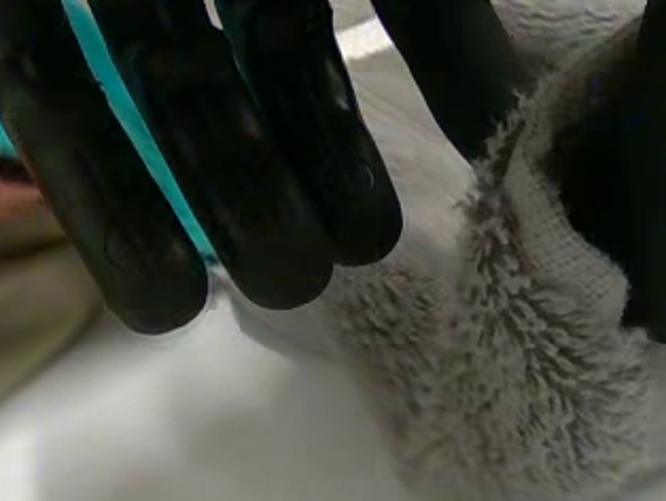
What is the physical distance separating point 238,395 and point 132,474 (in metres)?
0.027

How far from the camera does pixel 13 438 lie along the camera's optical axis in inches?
7.64

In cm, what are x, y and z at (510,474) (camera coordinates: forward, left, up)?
(11.8, -2.6, -3.3)

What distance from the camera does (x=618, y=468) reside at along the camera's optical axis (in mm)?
112

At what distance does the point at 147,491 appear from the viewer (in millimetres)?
157

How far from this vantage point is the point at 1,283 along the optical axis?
0.209 meters

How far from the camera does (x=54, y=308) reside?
8.81 inches

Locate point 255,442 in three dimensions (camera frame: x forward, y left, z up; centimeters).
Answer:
(15.9, 1.5, -3.7)

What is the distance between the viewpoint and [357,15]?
65.6cm

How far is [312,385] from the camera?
0.561 ft

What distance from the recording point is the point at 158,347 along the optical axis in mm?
211

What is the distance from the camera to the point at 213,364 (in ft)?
0.639

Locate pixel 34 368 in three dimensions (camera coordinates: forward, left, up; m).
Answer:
(0.222, 0.078, -0.031)
